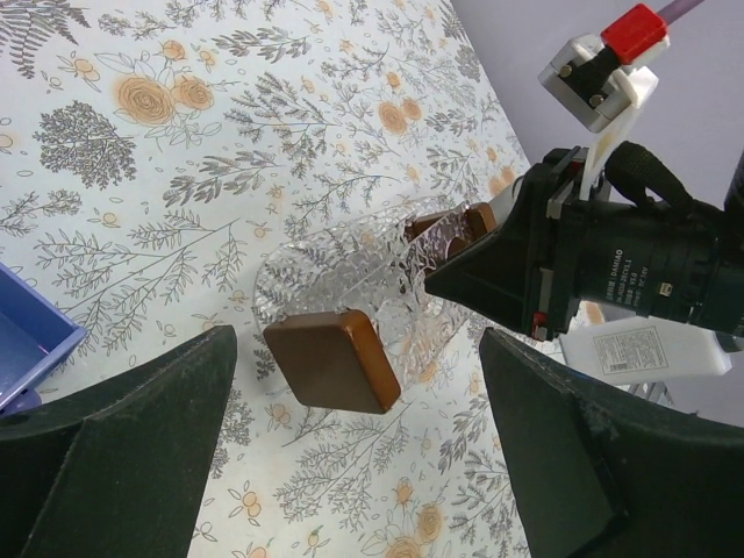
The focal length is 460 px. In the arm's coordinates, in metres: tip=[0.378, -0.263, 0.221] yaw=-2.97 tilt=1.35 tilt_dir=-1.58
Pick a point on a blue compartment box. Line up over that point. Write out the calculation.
Blue compartment box: pixel (40, 337)
Where the gripper would land: (177, 407)
Error right in the picture ≈ -0.083 m
Error up in the picture ≈ 0.029 m
Picture right, in the arm's axes = (cos(yaw), sin(yaw)) = (cos(-2.97), sin(-2.97)) = (-0.985, -0.171)
Picture up, in the arm's axes = (-sin(yaw), cos(yaw)) = (0.171, -0.985)
Move = error right × picture right + error up × picture up = -0.083 × (-0.985, -0.171) + 0.029 × (0.171, -0.985) = (0.087, -0.014) m
Goal = tip + move = (0.378, -0.263) + (0.087, -0.014) = (0.465, -0.277) m
Distance to move = √(0.087² + (-0.014)²) = 0.088 m
Lined up before the move (within 0.02 m)? 0.088 ≥ 0.02, so no
